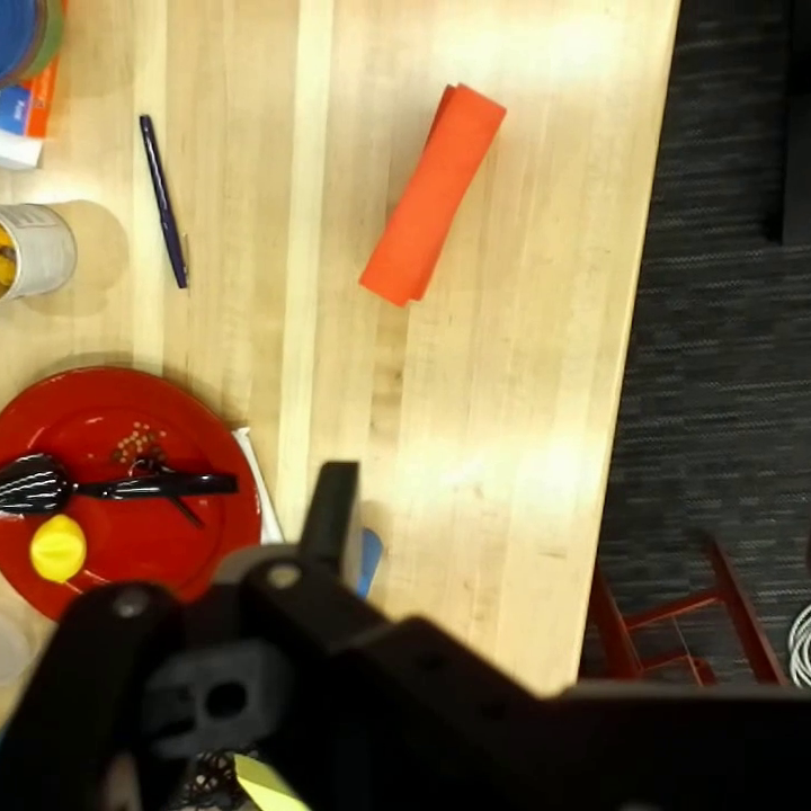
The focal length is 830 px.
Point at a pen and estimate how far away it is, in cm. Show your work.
Pixel: (165, 205)
Opposite edges: (142, 114), (184, 288)
Size in pixels = √((184 - 142)² + (288 - 114)²) = 179 px
Physical size ≈ 14.2 cm
Depth = focal length · physical size / size in pixels = 830 · 14.2 / 179 = 65.8 cm
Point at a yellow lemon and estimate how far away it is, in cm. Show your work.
Pixel: (56, 547)
Opposite edges: (36, 572), (80, 527)
Size in pixels = √((80 - 36)² + (572 - 527)²) = 63 px
Physical size ≈ 5.3 cm
Depth = focal length · physical size / size in pixels = 830 · 5.3 / 63 = 69.8 cm
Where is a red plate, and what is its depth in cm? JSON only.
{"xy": [113, 394], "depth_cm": 71.1}
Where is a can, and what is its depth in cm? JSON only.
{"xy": [39, 248], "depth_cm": 65.0}
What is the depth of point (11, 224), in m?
0.627
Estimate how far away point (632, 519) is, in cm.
179.2
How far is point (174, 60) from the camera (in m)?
0.659
